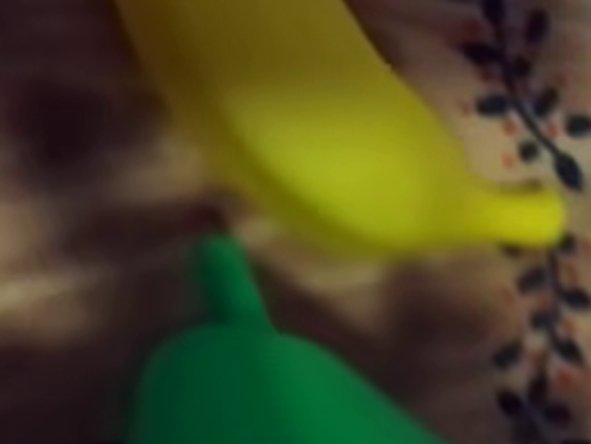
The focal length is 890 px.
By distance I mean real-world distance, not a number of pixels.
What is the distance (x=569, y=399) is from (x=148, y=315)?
0.086 metres

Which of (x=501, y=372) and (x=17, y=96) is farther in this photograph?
(x=501, y=372)

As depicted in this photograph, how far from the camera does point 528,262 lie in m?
0.169

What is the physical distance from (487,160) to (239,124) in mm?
56

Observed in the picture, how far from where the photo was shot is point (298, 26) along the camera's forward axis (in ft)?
0.431

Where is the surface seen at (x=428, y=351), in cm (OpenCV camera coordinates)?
(2.5, 2.5, 16.6)

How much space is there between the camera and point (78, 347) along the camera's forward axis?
0.153 meters

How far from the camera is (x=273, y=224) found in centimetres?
16.1

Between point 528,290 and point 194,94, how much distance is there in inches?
3.07

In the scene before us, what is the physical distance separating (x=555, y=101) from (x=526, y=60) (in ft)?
0.034

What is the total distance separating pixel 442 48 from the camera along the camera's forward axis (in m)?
0.163

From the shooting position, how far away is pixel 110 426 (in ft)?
0.509

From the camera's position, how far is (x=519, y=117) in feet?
0.549

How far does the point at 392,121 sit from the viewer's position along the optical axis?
0.458 ft

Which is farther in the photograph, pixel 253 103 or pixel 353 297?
pixel 353 297

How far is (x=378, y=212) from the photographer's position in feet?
0.467

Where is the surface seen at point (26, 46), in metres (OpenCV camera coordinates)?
(-0.047, -0.031, 0.148)

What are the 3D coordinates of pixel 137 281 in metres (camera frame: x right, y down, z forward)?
(-0.028, 0.010, 0.156)

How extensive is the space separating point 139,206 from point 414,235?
4.8 centimetres

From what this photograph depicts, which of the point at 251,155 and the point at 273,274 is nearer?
the point at 251,155

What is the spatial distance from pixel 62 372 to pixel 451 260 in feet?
0.246
